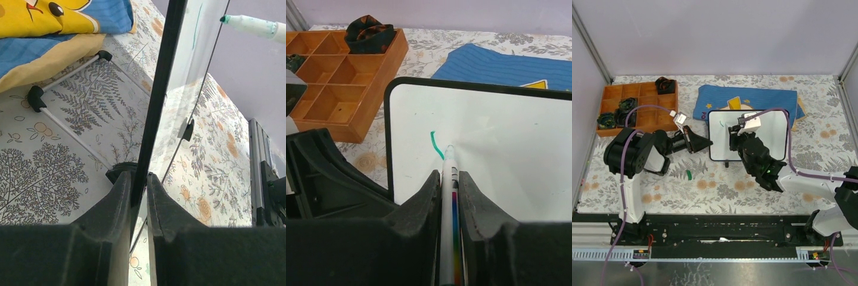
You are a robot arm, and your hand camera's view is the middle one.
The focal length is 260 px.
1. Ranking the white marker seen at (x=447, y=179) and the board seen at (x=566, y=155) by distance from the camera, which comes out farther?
The board.
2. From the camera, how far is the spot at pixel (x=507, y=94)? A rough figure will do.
18 cm.
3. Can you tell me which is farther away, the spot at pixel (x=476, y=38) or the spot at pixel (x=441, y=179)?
The spot at pixel (x=476, y=38).
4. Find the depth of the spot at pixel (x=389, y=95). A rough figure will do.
22 cm.
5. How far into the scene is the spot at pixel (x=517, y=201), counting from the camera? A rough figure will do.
20 cm.
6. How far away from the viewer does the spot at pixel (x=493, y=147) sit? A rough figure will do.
19 cm.
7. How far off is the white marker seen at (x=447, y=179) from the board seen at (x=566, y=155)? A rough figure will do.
9 cm.
